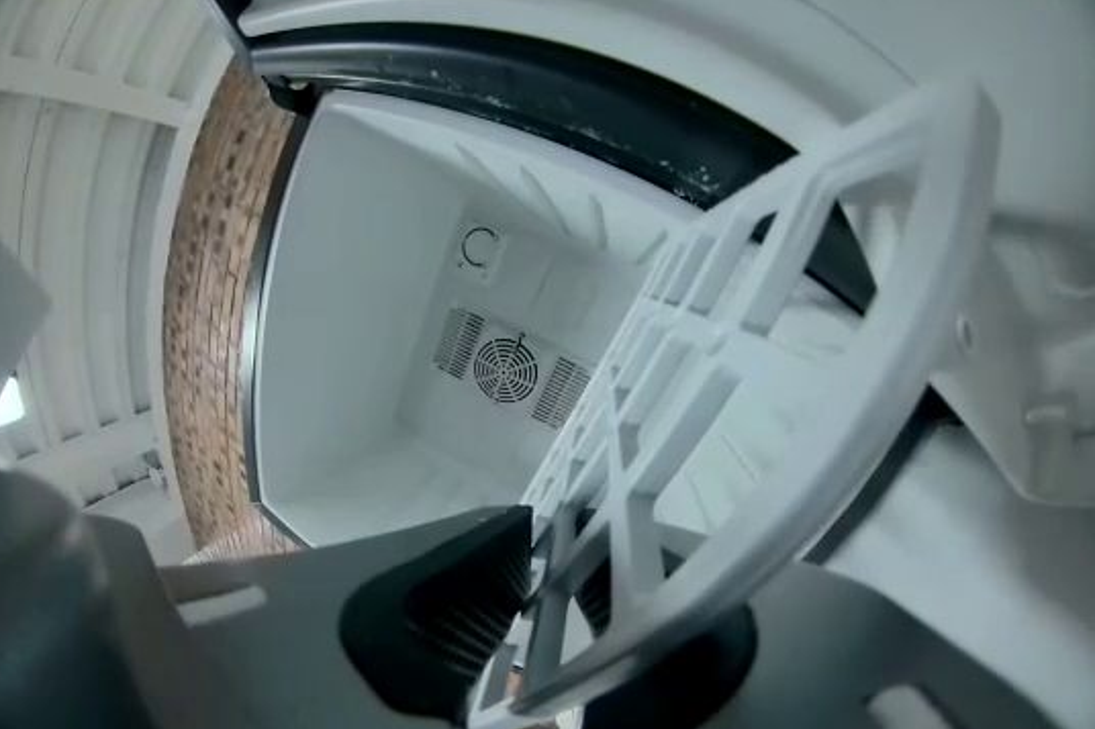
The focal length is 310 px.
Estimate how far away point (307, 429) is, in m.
0.26
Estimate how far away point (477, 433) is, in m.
0.41
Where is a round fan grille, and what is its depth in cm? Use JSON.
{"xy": [503, 364], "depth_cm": 37.8}
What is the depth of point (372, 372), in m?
0.34
